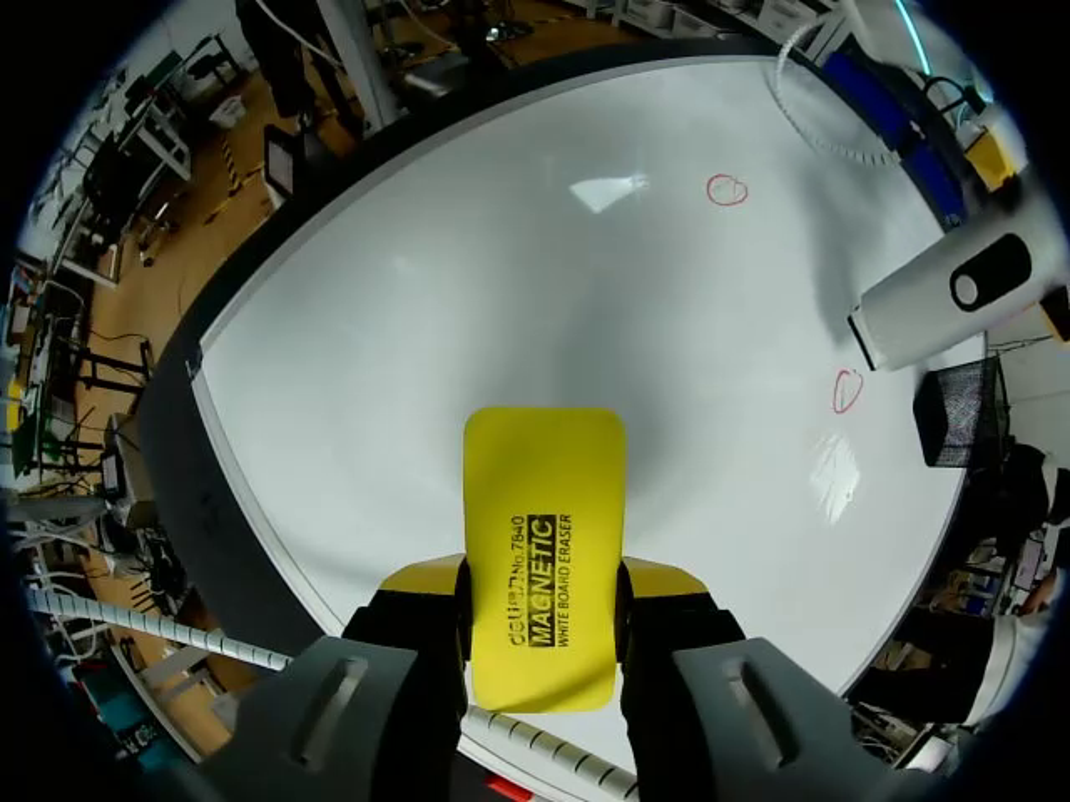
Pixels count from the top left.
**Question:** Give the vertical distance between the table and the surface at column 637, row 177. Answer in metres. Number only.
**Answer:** 0.000

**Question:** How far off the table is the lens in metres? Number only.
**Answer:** 0.167

